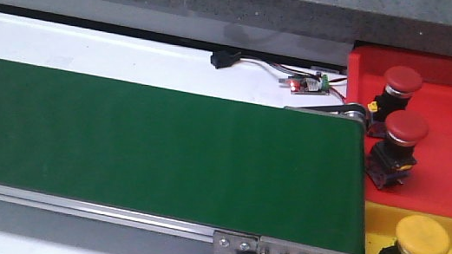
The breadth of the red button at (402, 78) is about 3.5 centimeters.
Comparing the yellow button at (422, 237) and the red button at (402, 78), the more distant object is the red button.
